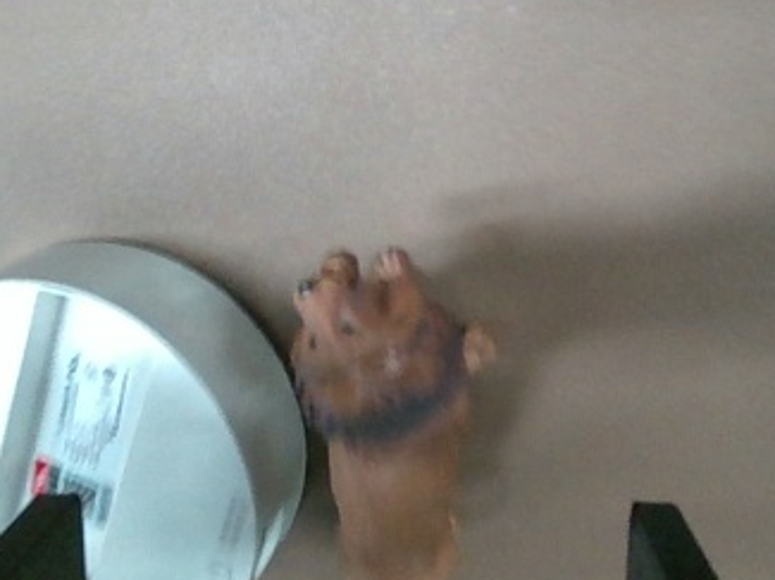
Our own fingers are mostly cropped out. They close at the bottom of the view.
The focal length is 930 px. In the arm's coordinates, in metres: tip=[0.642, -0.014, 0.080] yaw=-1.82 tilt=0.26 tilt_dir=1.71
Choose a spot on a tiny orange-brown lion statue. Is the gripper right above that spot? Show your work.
Tiny orange-brown lion statue: at (385, 361)
Where the gripper would land: (398, 481)
Error right in the image ≈ 0.000 m
Error up in the image ≈ 0.029 m
Image right, in the arm's axes = (cos(yaw), sin(yaw)) = (cos(-1.82), sin(-1.82)) = (-0.247, -0.969)
Image up, in the arm's axes = (-sin(yaw), cos(yaw)) = (0.969, -0.247)
Move = error right × image right + error up × image up = 0.000 × (-0.247, -0.969) + 0.029 × (0.969, -0.247) = (0.028, -0.007) m
New position = tip + move = (0.642, -0.014) + (0.028, -0.007) = (0.670, -0.021) m
Distance to move = √(0.028² + (-0.007)²) = 0.029 m
Lined up (within 0.02 m)? 0.029 ≥ 0.02, so no
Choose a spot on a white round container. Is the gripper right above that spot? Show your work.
White round container: at (98, 373)
Where the gripper would land: (398, 481)
Error right in the image ≈ -0.089 m
Error up in the image ≈ 0.005 m
Image right, in the arm's axes = (cos(yaw), sin(yaw)) = (cos(-1.82), sin(-1.82)) = (-0.247, -0.969)
Image up, in the arm's axes = (-sin(yaw), cos(yaw)) = (0.969, -0.247)
Move = error right × image right + error up × image up = -0.089 × (-0.247, -0.969) + 0.005 × (0.969, -0.247) = (0.027, 0.085) m
New position = tip + move = (0.642, -0.014) + (0.027, 0.085) = (0.669, 0.071) m
Distance to move = √(0.027² + 0.085²) = 0.089 m
Lined up (within 0.02 m)? 0.089 ≥ 0.02, so no
